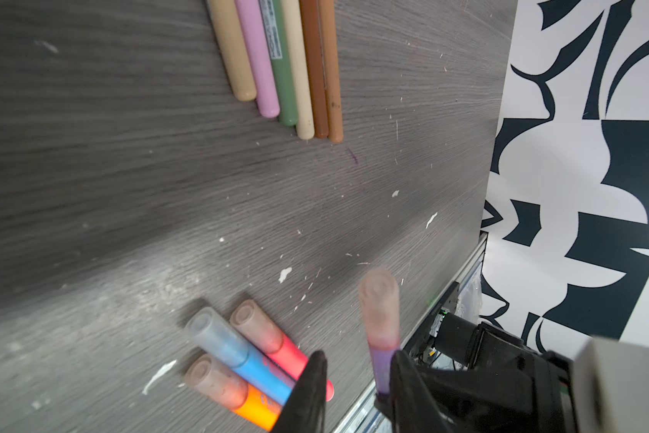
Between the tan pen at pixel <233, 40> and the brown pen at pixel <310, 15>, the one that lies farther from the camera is the brown pen.
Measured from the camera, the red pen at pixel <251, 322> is 14.3 centimetres away.
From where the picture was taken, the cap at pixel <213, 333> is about 12.7 centimetres away.
